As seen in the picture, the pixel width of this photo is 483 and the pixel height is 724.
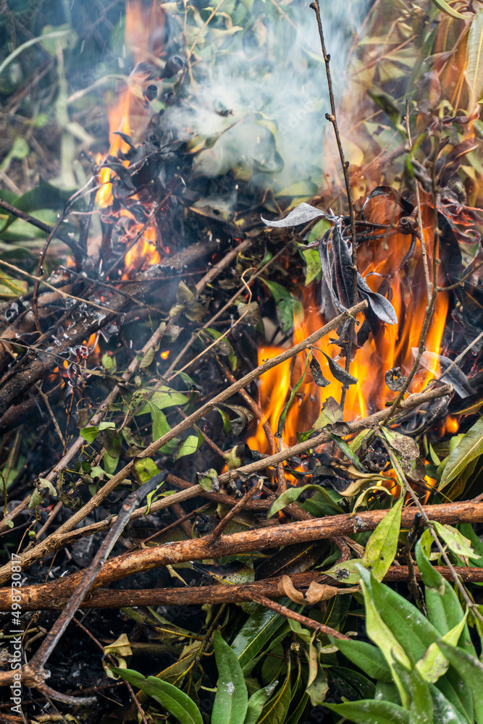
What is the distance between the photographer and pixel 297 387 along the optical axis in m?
0.97

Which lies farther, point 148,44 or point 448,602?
point 148,44

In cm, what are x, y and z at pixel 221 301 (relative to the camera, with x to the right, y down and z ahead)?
(-6, -19, 135)

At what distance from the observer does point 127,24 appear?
5.41 feet

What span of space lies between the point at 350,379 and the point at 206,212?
73 cm

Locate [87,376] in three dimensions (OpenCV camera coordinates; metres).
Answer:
(-0.46, 0.04, 1.30)

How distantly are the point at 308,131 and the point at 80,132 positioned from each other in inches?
37.5

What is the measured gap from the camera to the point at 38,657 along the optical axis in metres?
0.69

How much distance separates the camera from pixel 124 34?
1.66 m

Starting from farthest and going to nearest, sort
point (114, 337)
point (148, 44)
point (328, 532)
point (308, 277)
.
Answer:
point (148, 44), point (114, 337), point (308, 277), point (328, 532)

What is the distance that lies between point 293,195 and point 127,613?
1.21 metres

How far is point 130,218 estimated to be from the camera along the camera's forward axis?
1463mm

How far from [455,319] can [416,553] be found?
0.66 metres

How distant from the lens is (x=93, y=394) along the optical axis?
4.37ft

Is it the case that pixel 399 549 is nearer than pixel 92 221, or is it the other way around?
pixel 399 549

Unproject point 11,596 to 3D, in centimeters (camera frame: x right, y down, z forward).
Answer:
(-48, 49, 90)

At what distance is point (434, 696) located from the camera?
0.64 m

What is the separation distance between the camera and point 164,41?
1.57 m

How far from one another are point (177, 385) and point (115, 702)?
2.50 ft

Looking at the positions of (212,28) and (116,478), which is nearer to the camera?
(116,478)

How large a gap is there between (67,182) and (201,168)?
0.54m

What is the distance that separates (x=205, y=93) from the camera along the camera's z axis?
1382mm

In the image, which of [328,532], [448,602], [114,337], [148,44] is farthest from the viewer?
[148,44]
